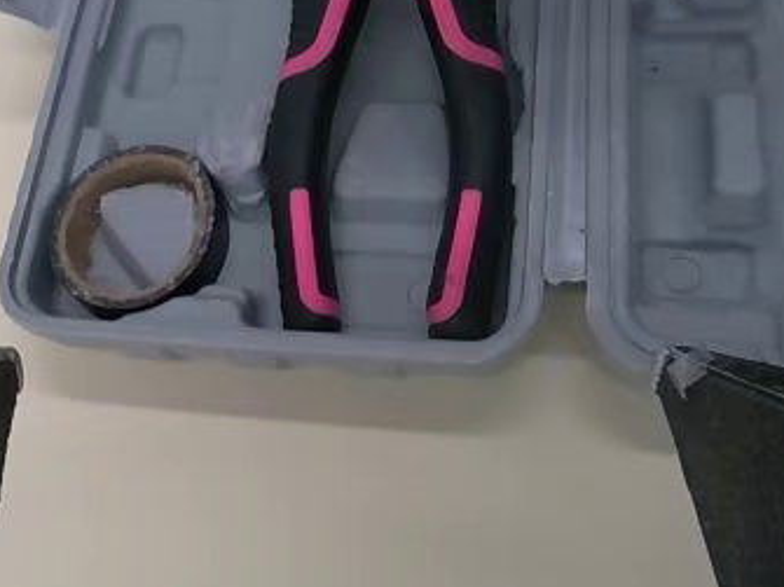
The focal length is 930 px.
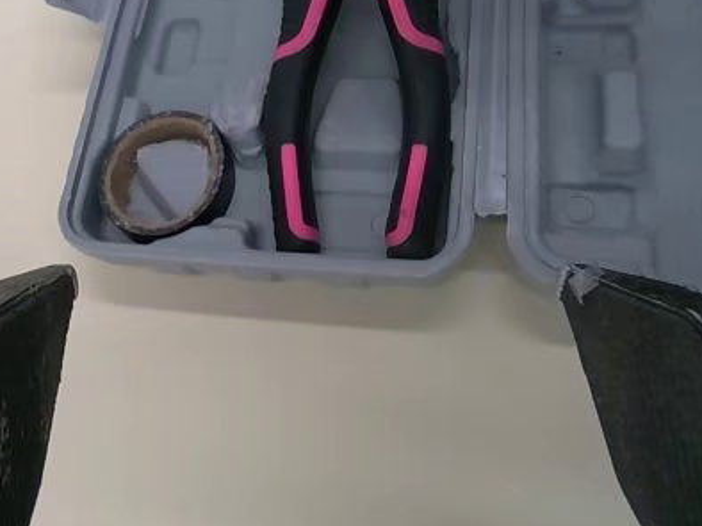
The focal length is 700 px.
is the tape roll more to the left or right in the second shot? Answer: left
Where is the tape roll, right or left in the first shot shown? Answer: left
